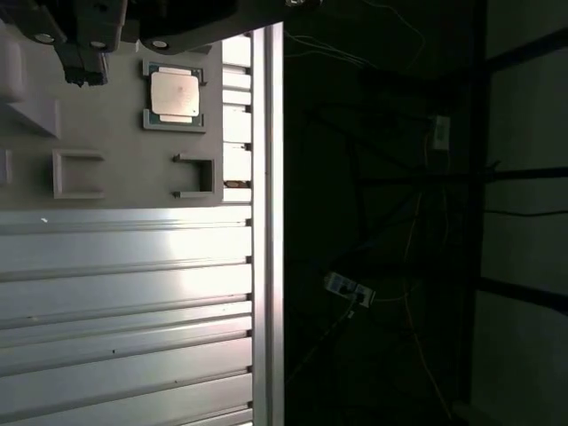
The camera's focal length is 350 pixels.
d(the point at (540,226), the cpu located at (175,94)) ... 166.3 centimeters
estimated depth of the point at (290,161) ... 130.9 centimeters
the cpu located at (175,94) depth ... 31.7 centimeters
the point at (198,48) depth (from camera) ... 32.8 centimeters
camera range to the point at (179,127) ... 32.3 centimeters
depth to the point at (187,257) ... 33.7 centimeters
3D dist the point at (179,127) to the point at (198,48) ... 7.7 centimeters
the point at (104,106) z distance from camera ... 29.3 centimeters
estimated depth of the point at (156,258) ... 32.3 centimeters
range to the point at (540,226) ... 147.3 centimeters
